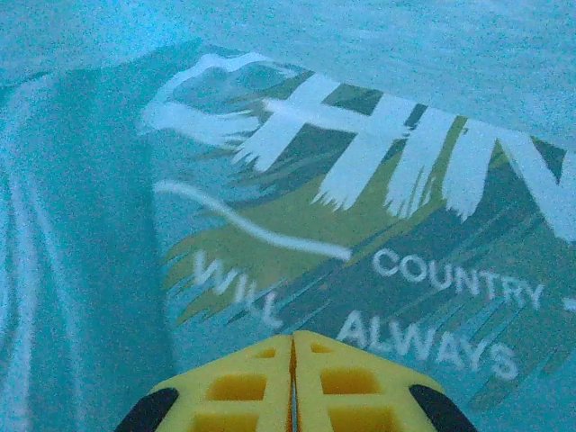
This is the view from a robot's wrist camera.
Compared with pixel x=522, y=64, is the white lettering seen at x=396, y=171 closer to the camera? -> yes
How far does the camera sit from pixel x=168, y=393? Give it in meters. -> 0.06 m
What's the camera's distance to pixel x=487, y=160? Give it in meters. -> 0.17 m
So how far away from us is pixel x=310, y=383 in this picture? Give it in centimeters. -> 7 cm
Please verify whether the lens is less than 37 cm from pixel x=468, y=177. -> yes
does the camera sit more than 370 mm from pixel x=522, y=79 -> no
